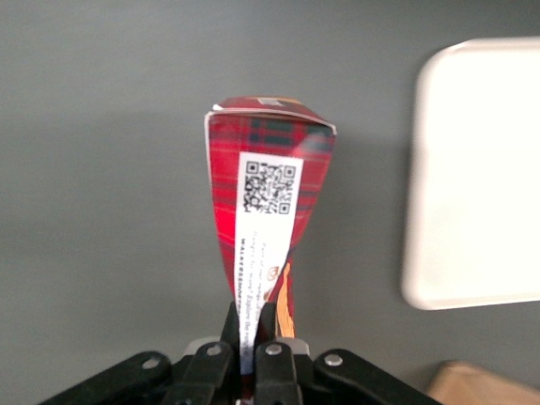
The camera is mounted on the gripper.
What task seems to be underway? Gripping a packaged item
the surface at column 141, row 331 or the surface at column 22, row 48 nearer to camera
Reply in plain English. The surface at column 22, row 48 is closer to the camera.
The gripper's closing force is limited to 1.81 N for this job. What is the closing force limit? The closing force limit is 1.81 N.
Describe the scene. A black gripper at the bottom of the view is at a red tartan package with a white QR code label. The background is a plain grey surface. A cream-white object with rounded corners is on the right, and part of a brown object shows in the lower right corner.
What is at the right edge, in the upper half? It is a pale, cream-white object with rounded corners, possibly a tray or lid.
